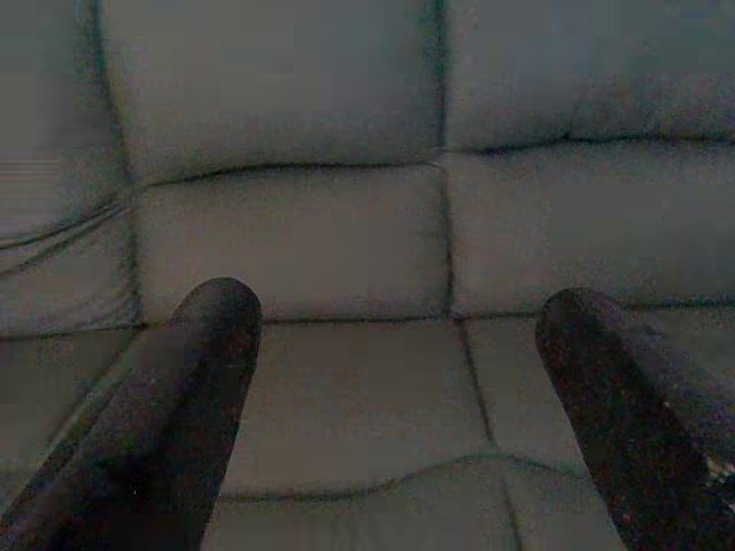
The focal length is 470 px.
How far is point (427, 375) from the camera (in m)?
0.642
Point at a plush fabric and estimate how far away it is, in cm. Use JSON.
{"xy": [330, 243], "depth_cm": 78.5}
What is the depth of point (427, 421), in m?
0.576
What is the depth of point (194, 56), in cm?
68.1
